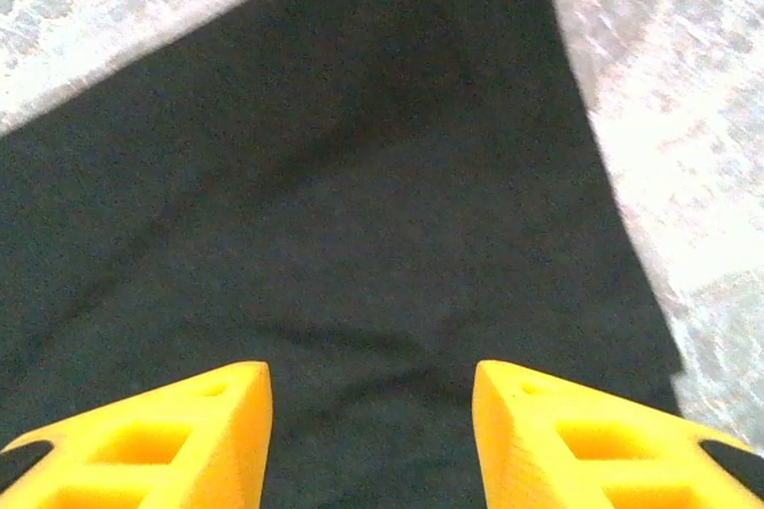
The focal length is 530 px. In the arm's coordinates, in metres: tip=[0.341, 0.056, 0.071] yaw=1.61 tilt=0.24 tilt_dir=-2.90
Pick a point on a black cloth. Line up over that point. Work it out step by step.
Black cloth: pixel (345, 186)
Going straight down, the gripper lands at: (381, 272)
Offset right in the image ≈ -0.010 m
Offset up in the image ≈ 0.025 m
Image right, in the arm's axes = (cos(yaw), sin(yaw)) = (cos(1.61), sin(1.61)) = (-0.039, 0.999)
Image up, in the arm's axes = (-sin(yaw), cos(yaw)) = (-0.999, -0.039)
Move = offset right * image right + offset up * image up = -0.010 * (-0.039, 0.999) + 0.025 * (-0.999, -0.039) = (-0.025, -0.011) m
New position = tip + move = (0.341, 0.056) + (-0.025, -0.011) = (0.316, 0.045) m
Distance to move = sqrt((-0.025)^2 + (-0.011)^2) = 0.027 m
Lined up before the move (within 0.02 m)? 0.027 >= 0.02, so no
